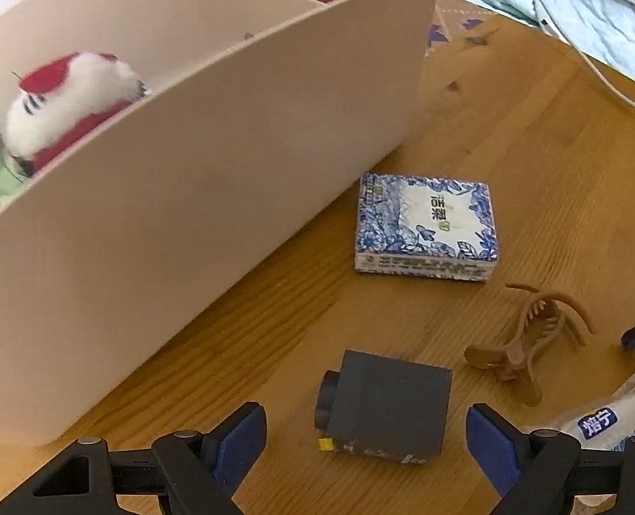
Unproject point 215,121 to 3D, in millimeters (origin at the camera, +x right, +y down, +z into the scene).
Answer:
(-30, -39, 121)

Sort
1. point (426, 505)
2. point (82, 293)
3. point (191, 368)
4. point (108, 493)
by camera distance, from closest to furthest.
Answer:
point (108, 493) → point (82, 293) → point (426, 505) → point (191, 368)

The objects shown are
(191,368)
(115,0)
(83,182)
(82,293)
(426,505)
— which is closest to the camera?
(83,182)

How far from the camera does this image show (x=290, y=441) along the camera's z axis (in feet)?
0.54

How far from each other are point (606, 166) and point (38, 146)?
12.16 inches

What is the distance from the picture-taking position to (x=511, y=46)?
1.083 feet

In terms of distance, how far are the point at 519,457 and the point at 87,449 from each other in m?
0.10

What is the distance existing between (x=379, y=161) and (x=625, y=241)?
0.15m

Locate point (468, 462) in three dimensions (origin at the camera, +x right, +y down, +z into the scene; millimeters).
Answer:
(58, 80, 153)

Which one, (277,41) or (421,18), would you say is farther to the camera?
(421,18)

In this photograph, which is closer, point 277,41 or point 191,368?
point 277,41

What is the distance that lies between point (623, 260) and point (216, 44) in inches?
12.30

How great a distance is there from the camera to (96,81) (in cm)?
13.5

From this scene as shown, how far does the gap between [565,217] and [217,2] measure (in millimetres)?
275

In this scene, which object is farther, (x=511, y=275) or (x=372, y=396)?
(x=511, y=275)

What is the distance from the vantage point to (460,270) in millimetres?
192

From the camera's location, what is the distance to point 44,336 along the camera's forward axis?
0.389 feet

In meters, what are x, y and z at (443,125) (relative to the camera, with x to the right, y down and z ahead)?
(0.077, -0.085, 0.265)

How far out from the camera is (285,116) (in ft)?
0.47

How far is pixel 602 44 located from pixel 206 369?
545mm

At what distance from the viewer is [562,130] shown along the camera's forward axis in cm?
26.3

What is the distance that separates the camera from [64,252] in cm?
10.6

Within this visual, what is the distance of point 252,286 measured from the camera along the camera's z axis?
0.21 meters
